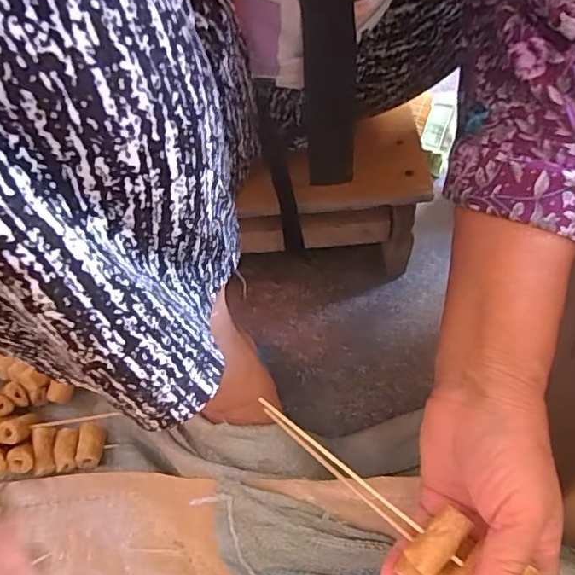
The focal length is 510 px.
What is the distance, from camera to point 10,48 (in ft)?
0.385

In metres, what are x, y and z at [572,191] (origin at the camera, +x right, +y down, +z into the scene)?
(0.140, -0.045, 0.253)

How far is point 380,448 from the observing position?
1.384 ft

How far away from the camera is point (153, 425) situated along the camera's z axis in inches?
7.46

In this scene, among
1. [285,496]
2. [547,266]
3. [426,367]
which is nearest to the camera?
[547,266]

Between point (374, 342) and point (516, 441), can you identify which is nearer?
point (516, 441)

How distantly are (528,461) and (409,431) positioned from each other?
0.203 meters

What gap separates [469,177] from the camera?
28.3 cm

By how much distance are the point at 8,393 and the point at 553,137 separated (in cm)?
45.6

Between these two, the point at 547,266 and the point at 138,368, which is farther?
the point at 547,266

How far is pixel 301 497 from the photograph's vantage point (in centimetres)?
34.7

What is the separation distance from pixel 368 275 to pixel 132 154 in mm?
443

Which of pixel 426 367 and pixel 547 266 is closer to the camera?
pixel 547 266

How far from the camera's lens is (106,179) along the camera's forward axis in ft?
0.496

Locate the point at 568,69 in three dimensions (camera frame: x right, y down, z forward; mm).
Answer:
(133, -100, 253)

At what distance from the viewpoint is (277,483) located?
34.9 centimetres

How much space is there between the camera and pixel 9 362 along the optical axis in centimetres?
46.6

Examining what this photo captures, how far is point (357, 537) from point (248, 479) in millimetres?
87

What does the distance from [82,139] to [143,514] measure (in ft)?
1.137

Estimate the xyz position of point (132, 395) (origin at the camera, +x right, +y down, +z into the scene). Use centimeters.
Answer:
(-5.2, 3.8, 17.7)

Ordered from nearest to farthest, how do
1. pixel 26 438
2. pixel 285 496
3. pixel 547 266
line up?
pixel 547 266, pixel 285 496, pixel 26 438

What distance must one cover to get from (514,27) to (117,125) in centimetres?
21.7

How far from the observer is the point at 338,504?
1.127ft
